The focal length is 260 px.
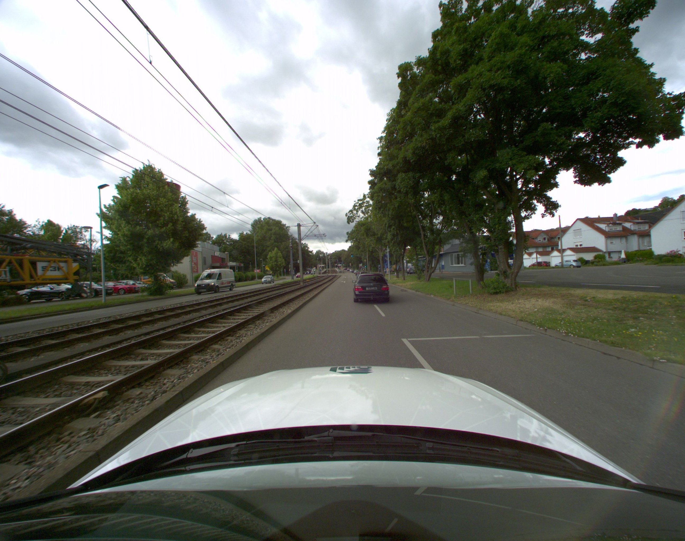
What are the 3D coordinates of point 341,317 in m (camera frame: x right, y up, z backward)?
(-0.22, -1.61, -8.66)

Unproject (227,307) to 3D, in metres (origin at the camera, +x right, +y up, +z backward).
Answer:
(-5.35, -1.68, -11.42)

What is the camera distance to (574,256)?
51.4 meters

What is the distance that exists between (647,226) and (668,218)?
13.2m

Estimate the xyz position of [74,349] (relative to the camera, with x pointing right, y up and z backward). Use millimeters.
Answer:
(-5624, -1633, -5293)

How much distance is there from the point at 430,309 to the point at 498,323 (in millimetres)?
3136

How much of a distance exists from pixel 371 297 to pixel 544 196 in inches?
366

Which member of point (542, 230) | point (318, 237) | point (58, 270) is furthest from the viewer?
point (542, 230)

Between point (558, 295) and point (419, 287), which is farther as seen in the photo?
point (419, 287)

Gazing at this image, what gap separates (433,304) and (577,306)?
189 inches

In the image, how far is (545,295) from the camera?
901 centimetres

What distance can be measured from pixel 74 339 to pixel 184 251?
20.5m

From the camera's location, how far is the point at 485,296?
1090cm

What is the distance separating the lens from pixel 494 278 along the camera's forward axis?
1122cm

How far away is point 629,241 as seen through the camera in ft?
167

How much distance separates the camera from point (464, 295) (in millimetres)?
11867

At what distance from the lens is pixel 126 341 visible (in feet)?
19.4

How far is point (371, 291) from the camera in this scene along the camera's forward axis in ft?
38.4

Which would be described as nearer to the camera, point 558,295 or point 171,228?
point 558,295

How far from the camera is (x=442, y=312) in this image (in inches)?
362

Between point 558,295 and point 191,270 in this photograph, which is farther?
point 191,270

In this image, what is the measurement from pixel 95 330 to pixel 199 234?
1850 cm

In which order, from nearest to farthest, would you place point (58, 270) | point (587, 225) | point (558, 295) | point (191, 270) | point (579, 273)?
point (558, 295), point (58, 270), point (579, 273), point (191, 270), point (587, 225)
